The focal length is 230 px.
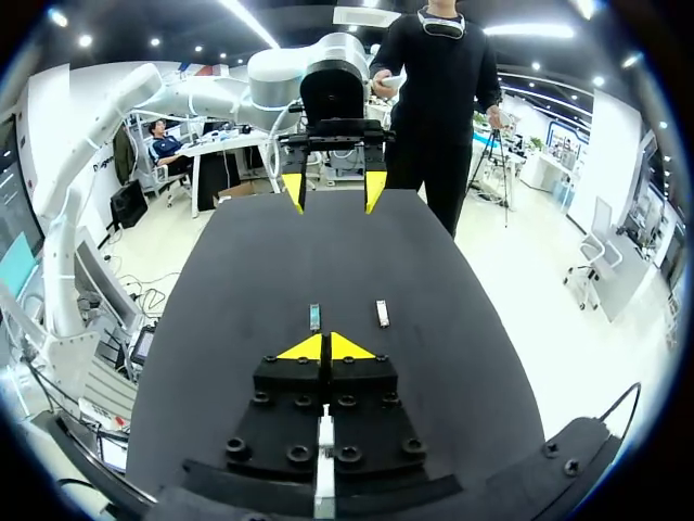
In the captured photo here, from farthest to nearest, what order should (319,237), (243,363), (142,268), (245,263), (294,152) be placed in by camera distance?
(142,268)
(319,237)
(245,263)
(243,363)
(294,152)

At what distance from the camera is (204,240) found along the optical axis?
55.5 centimetres

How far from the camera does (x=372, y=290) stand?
418 millimetres

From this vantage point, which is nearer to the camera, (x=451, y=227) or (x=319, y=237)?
(x=319, y=237)

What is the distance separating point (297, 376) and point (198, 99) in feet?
1.789

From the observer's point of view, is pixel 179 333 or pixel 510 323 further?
pixel 510 323

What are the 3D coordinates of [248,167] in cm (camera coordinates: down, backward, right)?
(-123.1, -297.3, -122.5)

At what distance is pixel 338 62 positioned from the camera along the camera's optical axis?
0.573ft

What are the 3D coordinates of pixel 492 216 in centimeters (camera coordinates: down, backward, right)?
(-41.9, -213.0, 179.8)

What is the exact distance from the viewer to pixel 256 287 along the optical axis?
0.431 m

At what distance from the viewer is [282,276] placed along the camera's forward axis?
454 mm

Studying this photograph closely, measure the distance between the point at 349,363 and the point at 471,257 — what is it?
6.242 feet

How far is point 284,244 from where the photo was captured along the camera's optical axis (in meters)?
0.528

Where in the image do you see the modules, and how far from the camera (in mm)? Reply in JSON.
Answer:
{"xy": [317, 317], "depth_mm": 373}

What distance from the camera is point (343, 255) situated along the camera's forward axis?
1.616ft

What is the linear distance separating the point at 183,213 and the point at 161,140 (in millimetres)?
1125

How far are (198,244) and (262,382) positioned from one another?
0.584 metres

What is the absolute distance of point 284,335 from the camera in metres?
0.352
